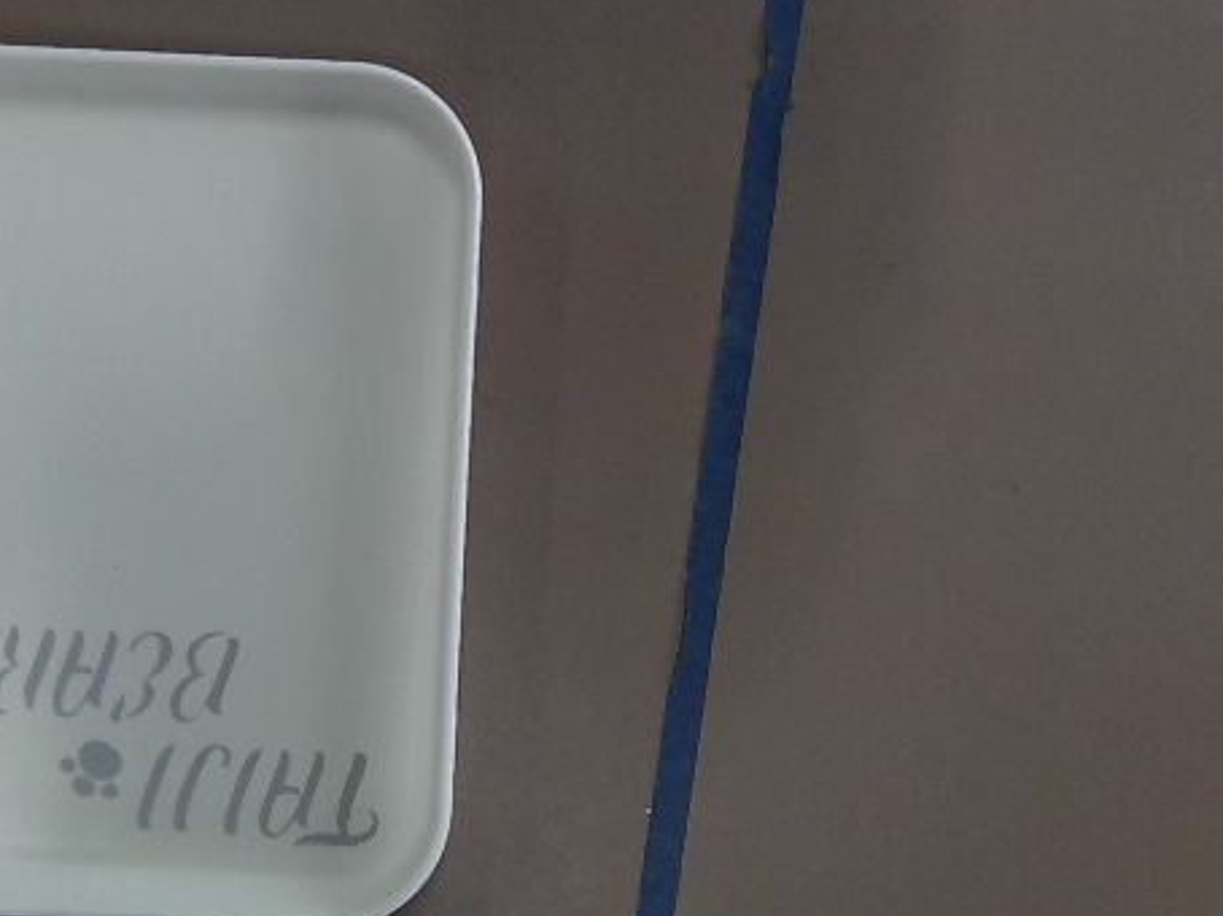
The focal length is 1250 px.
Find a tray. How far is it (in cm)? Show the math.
Pixel: (63, 359)
Edge pixels: (29, 914), (69, 53)
Span in pixels = sqrt((69 - 29)^2 + (914 - 53)^2) = 862 px
True span: about 22.7 cm
Distance = focal length * true span / span in pixels = 1250 * 22.7 / 862 = 32.9 cm
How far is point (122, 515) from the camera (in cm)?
33.1
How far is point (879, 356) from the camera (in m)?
0.33
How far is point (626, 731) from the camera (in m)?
0.33
